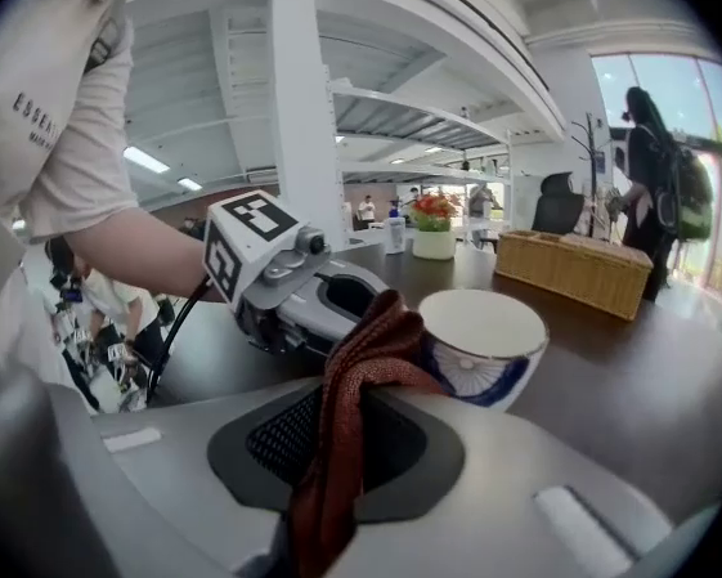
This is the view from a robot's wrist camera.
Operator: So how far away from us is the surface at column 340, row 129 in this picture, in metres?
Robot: That's 1.265 metres.
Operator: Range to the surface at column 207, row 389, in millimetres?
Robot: Roughly 168 millimetres from the viewpoint.
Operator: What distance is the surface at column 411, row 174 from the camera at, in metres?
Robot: It's about 1.174 metres away.
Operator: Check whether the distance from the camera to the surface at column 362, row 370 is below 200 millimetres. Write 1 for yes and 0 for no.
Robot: 1
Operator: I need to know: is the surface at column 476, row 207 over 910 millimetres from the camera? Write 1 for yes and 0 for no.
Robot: 1
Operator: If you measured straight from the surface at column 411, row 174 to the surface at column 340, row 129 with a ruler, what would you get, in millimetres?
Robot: 708 millimetres or so.
